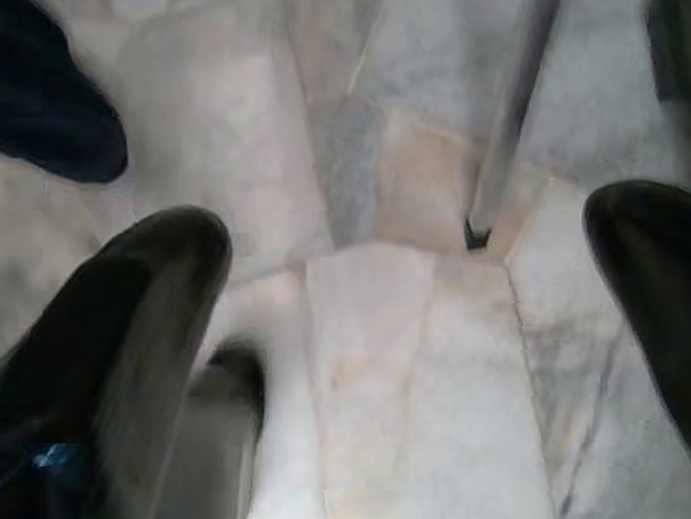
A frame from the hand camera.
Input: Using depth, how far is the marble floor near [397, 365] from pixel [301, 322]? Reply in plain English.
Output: Looks like 11.8 cm.
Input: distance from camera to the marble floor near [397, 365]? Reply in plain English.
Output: The depth is 67.4 cm.
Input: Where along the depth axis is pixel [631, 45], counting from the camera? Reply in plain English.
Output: Its depth is about 69.6 cm.
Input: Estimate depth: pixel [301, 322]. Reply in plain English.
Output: It's roughly 67.0 cm from the lens.
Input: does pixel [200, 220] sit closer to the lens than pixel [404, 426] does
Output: yes
